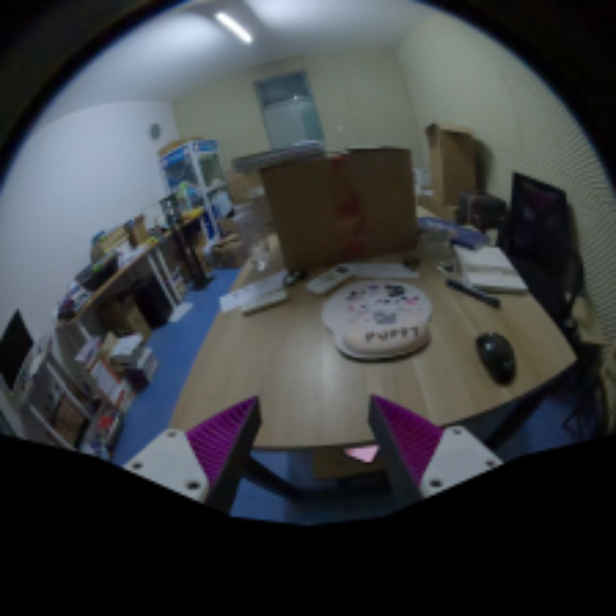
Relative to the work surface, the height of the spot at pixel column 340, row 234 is 3.5 inches.
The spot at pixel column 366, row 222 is 4.3 inches above the work surface.
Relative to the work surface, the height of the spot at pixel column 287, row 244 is 3.8 inches.
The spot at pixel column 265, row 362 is 0.0 inches above the work surface.
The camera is 12.4 inches above the work surface.
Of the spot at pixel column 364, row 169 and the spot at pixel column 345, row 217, the spot at pixel column 364, row 169 is higher.
